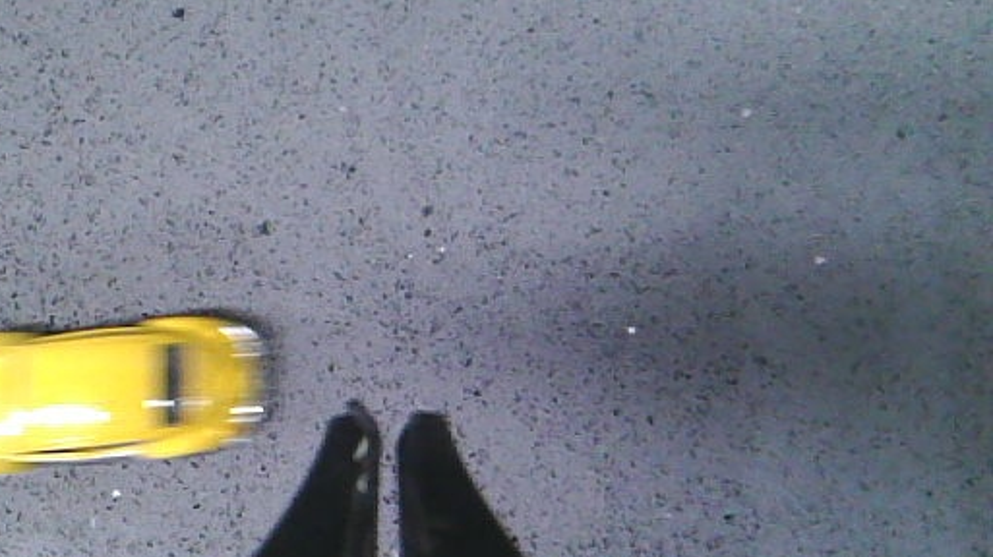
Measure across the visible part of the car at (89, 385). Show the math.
True size ≈ 4.3 cm
Edges: (84, 330), (96, 459)
Apparent size = √((96 − 84)² + (459 − 330)²) = 130 px
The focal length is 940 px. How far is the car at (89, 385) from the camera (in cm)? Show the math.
Depth = focal length × true size / apparent size = 940 × 4.3 / 130 = 31.1 cm
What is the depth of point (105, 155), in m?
0.36
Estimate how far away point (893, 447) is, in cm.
31.8
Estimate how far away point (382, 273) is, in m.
0.34
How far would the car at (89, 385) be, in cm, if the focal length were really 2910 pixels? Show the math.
Depth = focal length × true size / apparent size = 2910 × 4.3 / 130 = 96.3 cm
